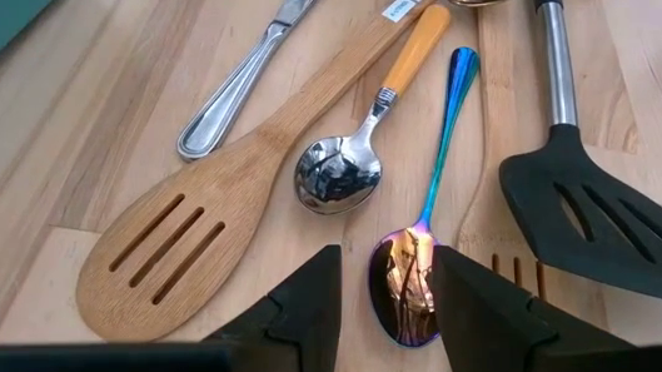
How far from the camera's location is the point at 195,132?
0.713 feet

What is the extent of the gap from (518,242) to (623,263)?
49 mm

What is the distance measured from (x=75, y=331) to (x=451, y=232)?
0.175 meters

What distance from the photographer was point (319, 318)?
0.073 metres

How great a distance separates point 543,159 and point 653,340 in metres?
0.105

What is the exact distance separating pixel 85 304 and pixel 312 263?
0.128 metres

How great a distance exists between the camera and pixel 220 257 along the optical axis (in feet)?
0.599

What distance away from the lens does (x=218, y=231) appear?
18.9cm

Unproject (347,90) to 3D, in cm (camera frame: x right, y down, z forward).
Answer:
(1.0, -5.7, 24.4)

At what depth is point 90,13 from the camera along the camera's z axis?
10.02 inches

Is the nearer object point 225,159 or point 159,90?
point 225,159

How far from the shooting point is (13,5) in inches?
8.79

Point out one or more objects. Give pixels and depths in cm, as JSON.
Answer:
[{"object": "silver spoon", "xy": [343, 174], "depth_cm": 19.4}, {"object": "wooden slotted spatula", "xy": [198, 231], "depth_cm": 18.6}]

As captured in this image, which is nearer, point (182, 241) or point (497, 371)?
point (497, 371)

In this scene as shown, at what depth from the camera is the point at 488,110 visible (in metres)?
0.242

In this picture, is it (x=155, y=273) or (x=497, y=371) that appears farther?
(x=155, y=273)

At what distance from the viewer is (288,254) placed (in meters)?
0.193

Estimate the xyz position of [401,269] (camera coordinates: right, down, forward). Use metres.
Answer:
(0.031, 0.037, 0.176)
